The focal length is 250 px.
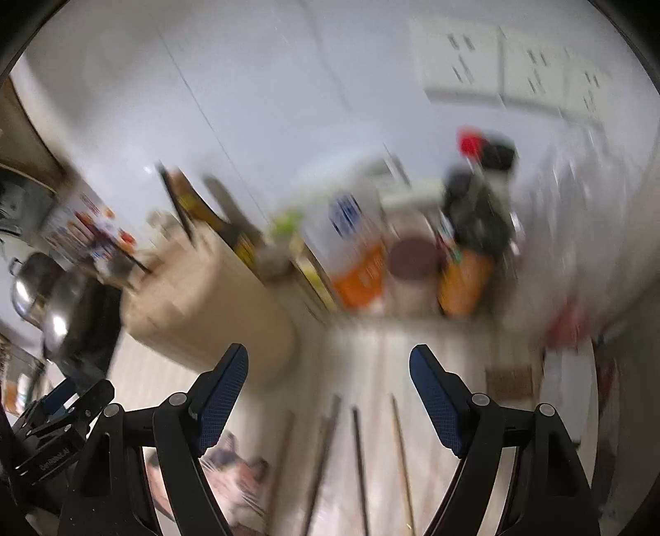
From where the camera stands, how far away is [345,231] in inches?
9.63

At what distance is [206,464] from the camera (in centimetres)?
27.8

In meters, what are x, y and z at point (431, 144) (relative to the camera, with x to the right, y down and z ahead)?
(0.110, -0.150, 0.241)

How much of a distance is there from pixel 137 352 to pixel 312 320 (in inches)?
16.17

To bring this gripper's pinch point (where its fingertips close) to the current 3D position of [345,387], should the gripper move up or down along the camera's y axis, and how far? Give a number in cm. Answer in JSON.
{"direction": "down", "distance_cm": 10.4}

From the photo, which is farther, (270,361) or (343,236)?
(270,361)

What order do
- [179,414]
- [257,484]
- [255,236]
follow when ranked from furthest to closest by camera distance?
[255,236] → [257,484] → [179,414]

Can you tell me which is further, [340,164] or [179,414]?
[340,164]

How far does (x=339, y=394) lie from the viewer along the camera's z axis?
0.309 m

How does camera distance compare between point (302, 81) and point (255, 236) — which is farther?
point (255, 236)

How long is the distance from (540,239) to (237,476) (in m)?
0.455

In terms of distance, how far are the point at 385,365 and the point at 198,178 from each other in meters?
0.375

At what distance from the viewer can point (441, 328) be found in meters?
0.317

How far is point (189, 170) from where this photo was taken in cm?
30.9

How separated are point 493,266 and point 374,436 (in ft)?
0.772

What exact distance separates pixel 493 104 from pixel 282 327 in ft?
1.199

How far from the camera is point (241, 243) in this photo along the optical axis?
1.359 ft

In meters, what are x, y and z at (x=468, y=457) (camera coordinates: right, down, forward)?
(0.035, 0.046, 0.047)

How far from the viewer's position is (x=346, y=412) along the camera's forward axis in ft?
0.961

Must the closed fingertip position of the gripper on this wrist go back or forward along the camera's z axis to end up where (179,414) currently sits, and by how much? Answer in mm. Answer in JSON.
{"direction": "back", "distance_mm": 69}

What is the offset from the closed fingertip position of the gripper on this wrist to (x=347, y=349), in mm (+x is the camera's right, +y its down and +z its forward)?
(19, 59, 211)

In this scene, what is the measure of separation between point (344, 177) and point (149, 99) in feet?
0.932

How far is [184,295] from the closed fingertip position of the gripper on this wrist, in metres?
0.146

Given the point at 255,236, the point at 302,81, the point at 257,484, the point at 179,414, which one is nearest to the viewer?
the point at 179,414

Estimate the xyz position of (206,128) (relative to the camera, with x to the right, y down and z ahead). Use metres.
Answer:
(-0.156, -0.187, 0.247)

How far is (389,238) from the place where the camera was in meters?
0.292

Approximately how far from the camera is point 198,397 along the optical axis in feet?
0.230
